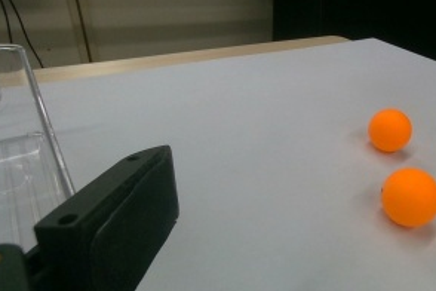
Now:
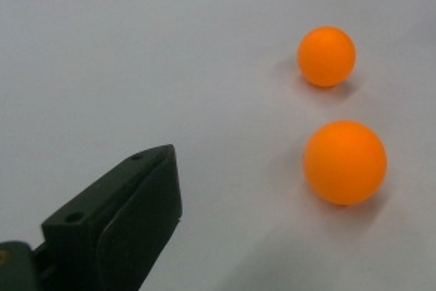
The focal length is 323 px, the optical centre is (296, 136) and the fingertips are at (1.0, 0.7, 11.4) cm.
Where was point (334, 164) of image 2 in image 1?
[406, 193]
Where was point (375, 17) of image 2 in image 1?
[422, 106]
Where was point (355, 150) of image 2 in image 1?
[420, 186]
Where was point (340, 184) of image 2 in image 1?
[409, 208]
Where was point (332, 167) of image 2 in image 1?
[405, 195]
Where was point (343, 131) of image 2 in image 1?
[411, 173]
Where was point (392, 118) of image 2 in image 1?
out of view
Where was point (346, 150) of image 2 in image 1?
[414, 185]
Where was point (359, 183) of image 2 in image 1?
[422, 210]
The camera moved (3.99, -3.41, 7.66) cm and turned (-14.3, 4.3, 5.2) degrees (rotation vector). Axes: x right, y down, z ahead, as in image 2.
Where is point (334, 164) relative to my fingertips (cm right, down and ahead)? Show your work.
Match in image 1: (406, 193)
Lens distortion: small
Without the rotation = (406, 193) rotated by (14.3, -4.3, -5.2) degrees = (380, 103)
Shift in y = 103 - 164 = -61 px
Pixels from centre = 103 - 136 = -33 px
Depth = (focal length * move down - pixels from centre * move ahead) / shift = (323 * (-3.41) - (-33) * 7.66) / (-61) = (-1101.43 - (-252.78)) / (-61) = -848.65 / (-61) = 13.9 cm
Right of the camera = (x - centre x) * depth / focal length = (334 - 296) * 13.9 / 323 = 1.6 cm
Down from the camera = (y - centre y) * depth / focal length = (164 - 136) * 13.9 / 323 = 1.2 cm
Offset = (right, down, depth) - fingertips = (1.6, 1.2, 13.9) - (1.0, 0.7, 11.4) = (0.6, 0.5, 2.5) cm
Between the fingers? no
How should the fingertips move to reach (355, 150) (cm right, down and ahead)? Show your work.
Match in image 1: (420, 186)
Lens distortion: small
Without the rotation = (420, 186) rotated by (14.3, -4.3, -5.2) degrees = (393, 95)
Shift in y = 95 - 150 = -55 px
Pixels from centre = 95 - 136 = -41 px
Depth = (focal length * move down - pixels from centre * move ahead) / shift = (323 * (-3.41) - (-41) * 7.66) / (-55) = (-1101.43 - (-314.06)) / (-55) = -787.37 / (-55) = 14.3 cm
Right of the camera = (x - centre x) * depth / focal length = (355 - 296) * 14.3 / 323 = 2.6 cm
Down from the camera = (y - centre y) * depth / focal length = (150 - 136) * 14.3 / 323 = 0.6 cm
Offset = (right, down, depth) - fingertips = (2.6, 0.6, 14.3) - (1.0, 0.7, 11.4) = (1.6, -0.1, 2.9) cm
Between the fingers? no
